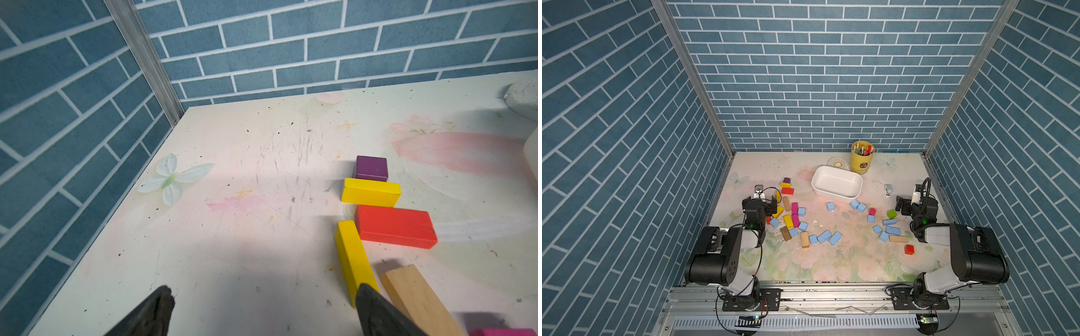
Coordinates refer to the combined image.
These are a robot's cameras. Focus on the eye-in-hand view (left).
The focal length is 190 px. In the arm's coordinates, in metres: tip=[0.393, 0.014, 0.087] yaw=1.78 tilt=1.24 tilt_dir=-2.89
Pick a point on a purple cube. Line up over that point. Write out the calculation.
Purple cube: pixel (371, 168)
Going straight down, the gripper lands at: (276, 319)
Gap right in the picture ≈ 0.112 m
Gap up in the picture ≈ 0.120 m
Picture right, in the arm's axes = (cos(yaw), sin(yaw)) = (cos(1.78), sin(1.78)) = (-0.208, 0.978)
Picture up, in the arm's axes = (-sin(yaw), cos(yaw)) = (-0.978, -0.208)
Move = gap right × picture right + gap up × picture up = 0.112 × (-0.208, 0.978) + 0.120 × (-0.978, -0.208) = (-0.141, 0.085) m
New position = tip + move = (0.393, 0.014) + (-0.141, 0.085) = (0.252, 0.099) m
Length of the move = √((-0.141)² + 0.085²) = 0.165 m
Lined up already (within 0.02 m)? 0.165 ≥ 0.02, so no
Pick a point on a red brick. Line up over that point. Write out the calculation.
Red brick: pixel (396, 227)
Going straight down, the gripper lands at: (276, 319)
Gap right in the picture ≈ 0.114 m
Gap up in the picture ≈ 0.059 m
Picture right, in the arm's axes = (cos(yaw), sin(yaw)) = (cos(1.78), sin(1.78)) = (-0.208, 0.978)
Picture up, in the arm's axes = (-sin(yaw), cos(yaw)) = (-0.978, -0.208)
Move = gap right × picture right + gap up × picture up = 0.114 × (-0.208, 0.978) + 0.059 × (-0.978, -0.208) = (-0.081, 0.099) m
New position = tip + move = (0.393, 0.014) + (-0.081, 0.099) = (0.312, 0.113) m
Length of the move = √((-0.081)² + 0.099²) = 0.128 m
Lined up already (within 0.02 m)? 0.128 ≥ 0.02, so no
